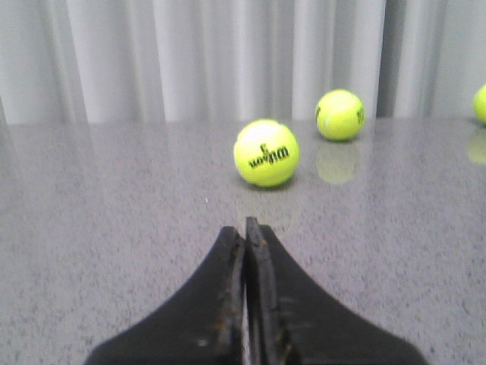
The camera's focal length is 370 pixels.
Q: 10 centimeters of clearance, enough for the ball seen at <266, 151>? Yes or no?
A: Yes.
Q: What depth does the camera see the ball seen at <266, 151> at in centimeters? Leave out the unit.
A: 36.7
